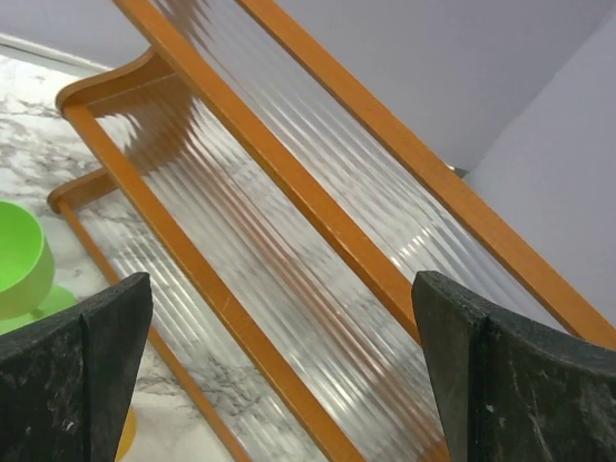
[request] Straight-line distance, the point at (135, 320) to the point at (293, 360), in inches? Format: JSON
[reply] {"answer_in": 15.4}
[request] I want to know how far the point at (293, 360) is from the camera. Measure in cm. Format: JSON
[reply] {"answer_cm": 50.2}
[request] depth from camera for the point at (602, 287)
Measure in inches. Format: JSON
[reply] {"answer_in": 16.6}
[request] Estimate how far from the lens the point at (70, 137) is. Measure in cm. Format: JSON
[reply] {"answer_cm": 56.9}
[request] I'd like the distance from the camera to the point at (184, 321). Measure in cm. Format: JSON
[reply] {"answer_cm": 49.2}
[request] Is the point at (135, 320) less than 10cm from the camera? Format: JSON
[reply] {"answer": false}
